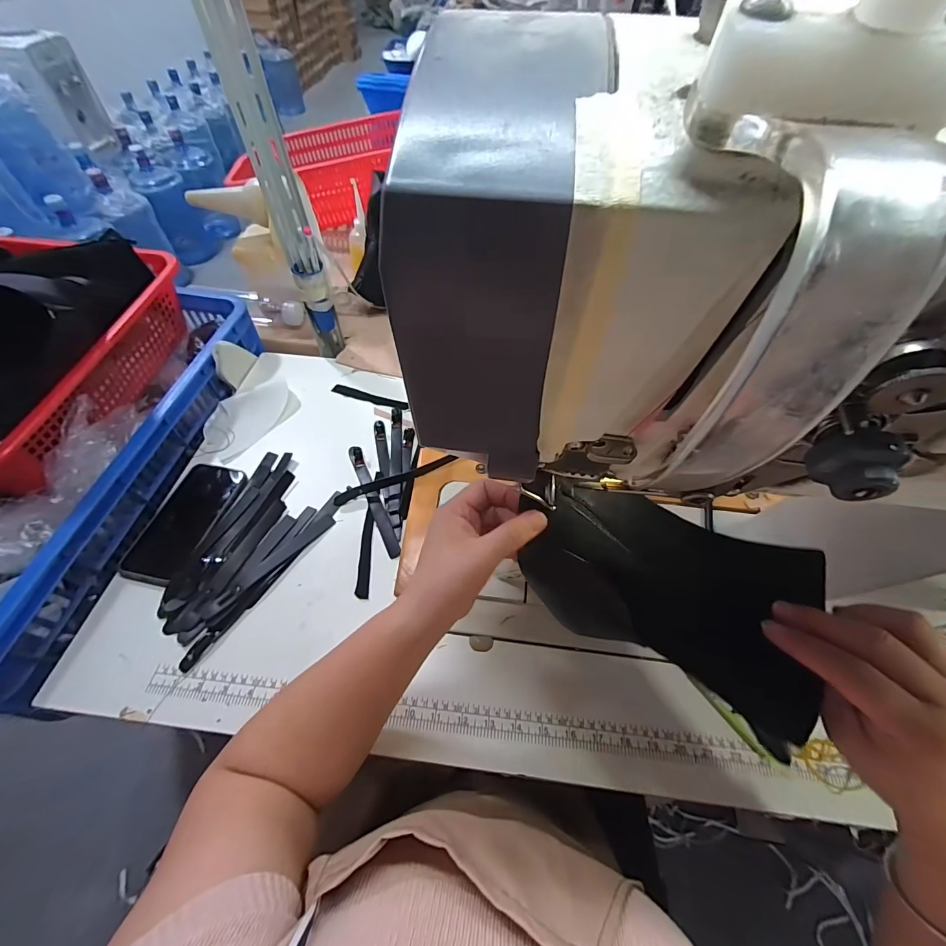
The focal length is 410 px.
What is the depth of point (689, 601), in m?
0.258
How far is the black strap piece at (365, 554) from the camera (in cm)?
49.0
